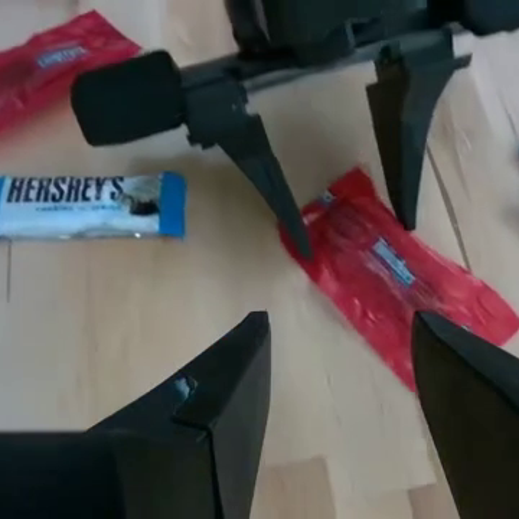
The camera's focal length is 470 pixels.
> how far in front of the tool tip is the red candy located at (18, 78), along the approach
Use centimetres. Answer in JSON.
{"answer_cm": 15.3}
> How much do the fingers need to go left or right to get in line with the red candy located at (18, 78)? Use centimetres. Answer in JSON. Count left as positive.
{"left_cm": 15.7}
